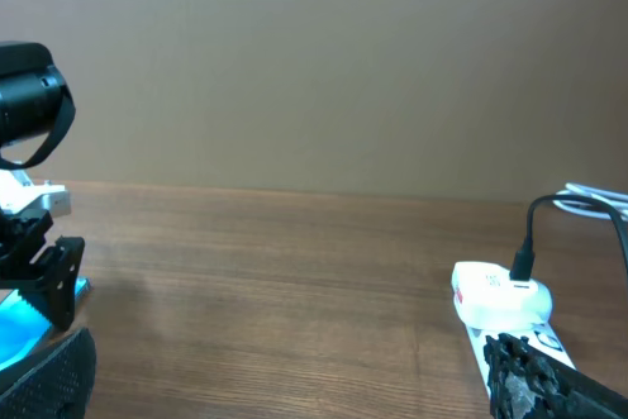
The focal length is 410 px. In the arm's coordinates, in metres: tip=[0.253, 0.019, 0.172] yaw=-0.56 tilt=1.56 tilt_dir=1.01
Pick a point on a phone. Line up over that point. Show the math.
Phone: at (14, 327)
Where the gripper would land: below the picture
Offset right in the picture ≈ -0.245 m
Offset up in the picture ≈ 0.204 m
Picture right, in the arm's axes = (cos(yaw), sin(yaw)) = (cos(-0.56), sin(-0.56)) = (0.847, -0.531)
Picture up, in the arm's axes = (-sin(yaw), cos(yaw)) = (0.531, 0.847)
Move = offset right · picture right + offset up · picture up = -0.245 · (0.847, -0.531) + 0.204 · (0.531, 0.847) = (-0.099, 0.303) m
Target = tip + move = (0.253, 0.019) + (-0.099, 0.303) = (0.154, 0.322) m
Length of the move = √((-0.099)² + 0.303²) = 0.319 m
Lined up already (within 0.02 m)? 0.319 ≥ 0.02, so no
